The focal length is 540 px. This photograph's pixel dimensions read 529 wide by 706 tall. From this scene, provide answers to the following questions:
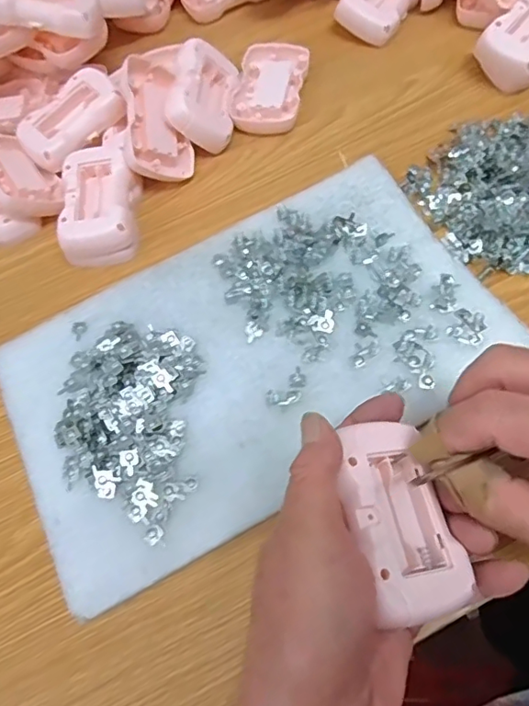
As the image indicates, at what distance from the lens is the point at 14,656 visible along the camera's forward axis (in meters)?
0.294

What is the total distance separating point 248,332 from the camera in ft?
1.148

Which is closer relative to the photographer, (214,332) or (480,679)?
(214,332)

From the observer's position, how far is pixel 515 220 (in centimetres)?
35.8

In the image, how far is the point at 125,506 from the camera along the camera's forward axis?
0.311 metres

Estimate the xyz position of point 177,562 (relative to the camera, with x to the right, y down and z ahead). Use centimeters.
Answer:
(-4.8, 11.5, 29.7)

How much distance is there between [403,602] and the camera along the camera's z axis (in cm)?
21.6

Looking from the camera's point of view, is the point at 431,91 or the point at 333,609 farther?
the point at 431,91

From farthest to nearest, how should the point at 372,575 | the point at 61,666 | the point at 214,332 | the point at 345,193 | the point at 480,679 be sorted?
the point at 480,679 → the point at 345,193 → the point at 214,332 → the point at 61,666 → the point at 372,575

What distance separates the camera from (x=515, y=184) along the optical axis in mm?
361

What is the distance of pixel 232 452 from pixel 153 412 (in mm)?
56

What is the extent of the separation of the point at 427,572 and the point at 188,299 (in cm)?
22.5

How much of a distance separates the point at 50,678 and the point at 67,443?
126 millimetres

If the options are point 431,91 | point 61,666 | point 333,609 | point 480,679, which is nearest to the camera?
point 333,609

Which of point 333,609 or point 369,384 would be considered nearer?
point 333,609

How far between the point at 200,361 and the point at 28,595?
165 mm

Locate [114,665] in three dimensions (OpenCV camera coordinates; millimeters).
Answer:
(-80, 165, 285)

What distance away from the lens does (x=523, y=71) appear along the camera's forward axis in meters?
0.409

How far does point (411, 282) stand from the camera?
35.2 centimetres

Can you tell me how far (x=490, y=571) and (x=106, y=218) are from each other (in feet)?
1.026

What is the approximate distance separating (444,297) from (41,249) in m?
0.297

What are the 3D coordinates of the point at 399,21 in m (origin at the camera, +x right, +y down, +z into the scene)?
(0.117, -0.286, 0.466)

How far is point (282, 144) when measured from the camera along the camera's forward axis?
0.431 m
